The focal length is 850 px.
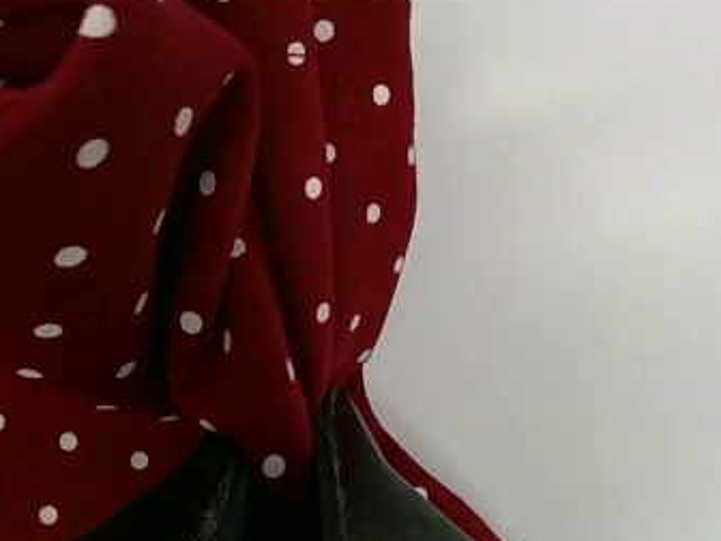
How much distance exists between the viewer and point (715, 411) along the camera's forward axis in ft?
0.660

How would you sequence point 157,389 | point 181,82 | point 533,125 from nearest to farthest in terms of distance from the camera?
point 181,82, point 157,389, point 533,125

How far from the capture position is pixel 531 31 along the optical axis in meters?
0.180

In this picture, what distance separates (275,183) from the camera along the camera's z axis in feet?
0.436

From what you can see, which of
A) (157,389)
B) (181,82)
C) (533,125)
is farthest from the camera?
(533,125)

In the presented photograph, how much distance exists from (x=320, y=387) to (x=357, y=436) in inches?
0.67

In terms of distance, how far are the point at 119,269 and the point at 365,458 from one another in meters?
0.047

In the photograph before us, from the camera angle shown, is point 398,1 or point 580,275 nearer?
point 398,1

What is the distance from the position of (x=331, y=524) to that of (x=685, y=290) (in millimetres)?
135

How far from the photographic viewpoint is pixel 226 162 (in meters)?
0.125

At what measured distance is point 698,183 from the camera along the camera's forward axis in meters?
0.196

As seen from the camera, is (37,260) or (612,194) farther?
(612,194)

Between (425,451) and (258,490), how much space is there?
6.8 centimetres

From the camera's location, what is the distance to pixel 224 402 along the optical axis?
12.5cm

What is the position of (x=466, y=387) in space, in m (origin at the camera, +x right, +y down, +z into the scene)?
(0.022, 0.025, 0.180)

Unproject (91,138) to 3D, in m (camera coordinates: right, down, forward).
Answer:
(-0.036, -0.018, 0.113)

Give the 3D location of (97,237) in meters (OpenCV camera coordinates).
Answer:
(-0.038, -0.005, 0.121)

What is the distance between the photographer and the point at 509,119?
180mm

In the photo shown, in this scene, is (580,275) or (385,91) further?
(580,275)

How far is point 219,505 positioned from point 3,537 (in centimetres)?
7.4

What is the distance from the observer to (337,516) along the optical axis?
0.089 m

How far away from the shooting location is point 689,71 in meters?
0.193
